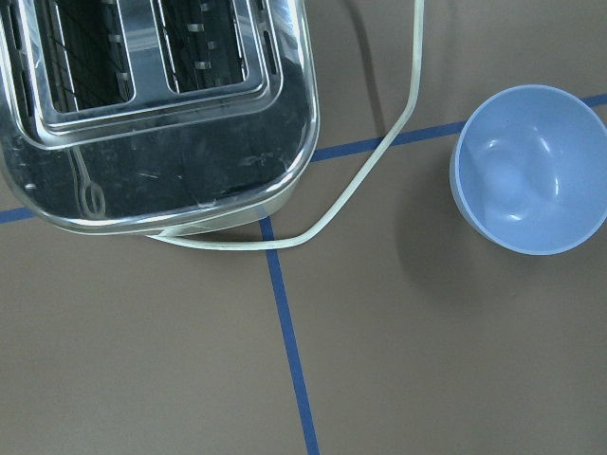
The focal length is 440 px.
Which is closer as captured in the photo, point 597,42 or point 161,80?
point 161,80

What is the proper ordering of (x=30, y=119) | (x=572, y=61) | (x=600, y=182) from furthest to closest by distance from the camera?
(x=572, y=61), (x=600, y=182), (x=30, y=119)

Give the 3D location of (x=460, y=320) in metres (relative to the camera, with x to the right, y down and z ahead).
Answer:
(0.141, 0.082, 0.395)

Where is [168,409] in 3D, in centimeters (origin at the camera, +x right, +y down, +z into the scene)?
(-11.5, 15.4, 37.4)

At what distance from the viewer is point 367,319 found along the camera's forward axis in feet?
1.275

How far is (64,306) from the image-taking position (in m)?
0.369

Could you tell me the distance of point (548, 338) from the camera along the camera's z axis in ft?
1.316

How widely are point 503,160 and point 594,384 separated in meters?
0.223

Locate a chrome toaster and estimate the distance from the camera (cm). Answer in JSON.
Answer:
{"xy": [162, 114], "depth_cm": 20.3}

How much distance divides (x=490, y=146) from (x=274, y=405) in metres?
0.300

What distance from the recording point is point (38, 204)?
200mm

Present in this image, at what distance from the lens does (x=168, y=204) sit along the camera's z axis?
205 millimetres

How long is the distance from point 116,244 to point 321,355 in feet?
0.660

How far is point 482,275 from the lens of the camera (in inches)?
15.69

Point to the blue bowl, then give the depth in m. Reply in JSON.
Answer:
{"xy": [530, 170], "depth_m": 0.399}

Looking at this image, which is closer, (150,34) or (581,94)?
(150,34)

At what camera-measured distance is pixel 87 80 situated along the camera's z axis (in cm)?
26.2

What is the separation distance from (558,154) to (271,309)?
0.941 ft

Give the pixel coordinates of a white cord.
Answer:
[398, 124]

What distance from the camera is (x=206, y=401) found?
0.376 meters
